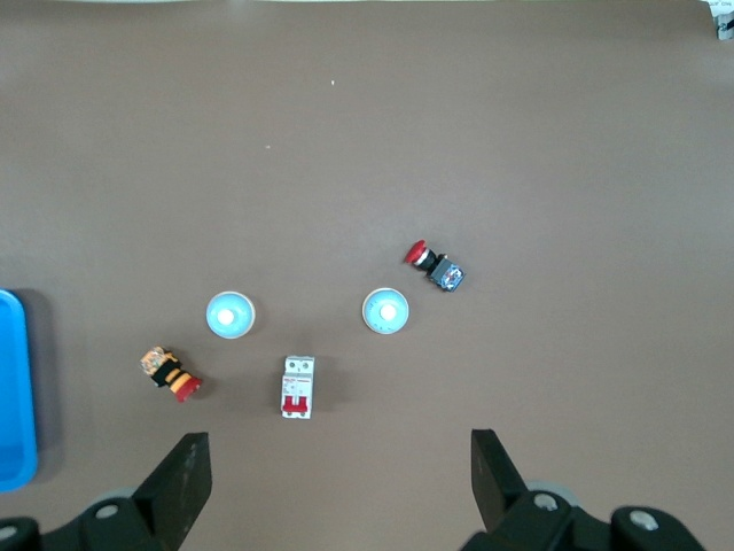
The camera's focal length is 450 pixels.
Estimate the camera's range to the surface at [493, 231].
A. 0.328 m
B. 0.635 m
B

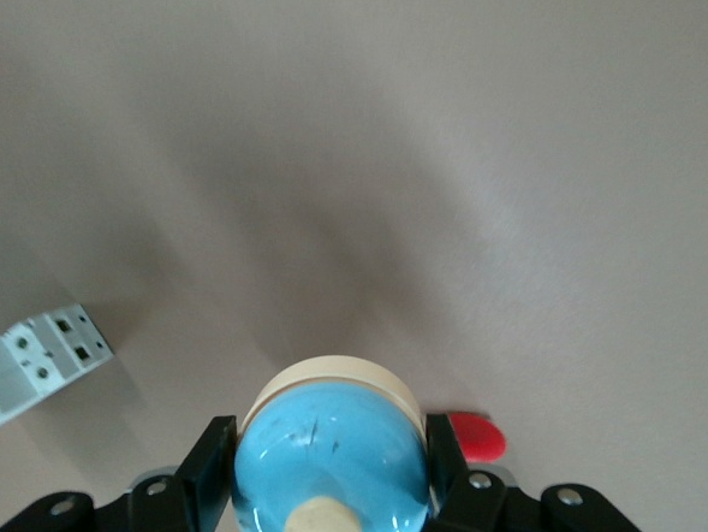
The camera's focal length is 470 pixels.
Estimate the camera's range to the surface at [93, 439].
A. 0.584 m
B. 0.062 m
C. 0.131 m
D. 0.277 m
D

